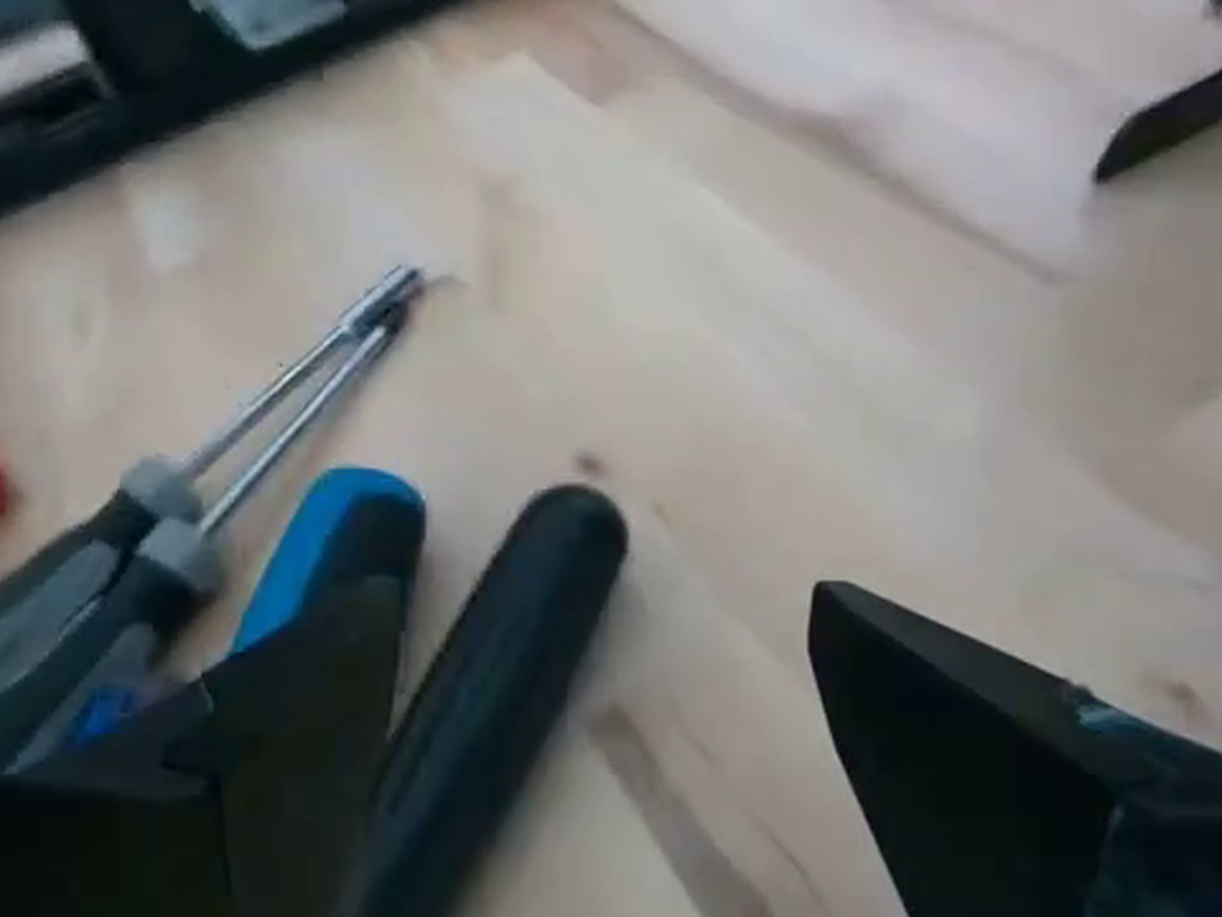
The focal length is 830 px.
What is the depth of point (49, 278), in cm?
32.1
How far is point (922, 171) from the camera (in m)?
0.264
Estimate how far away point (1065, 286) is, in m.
0.225
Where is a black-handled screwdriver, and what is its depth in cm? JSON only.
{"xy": [479, 673], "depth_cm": 16.5}
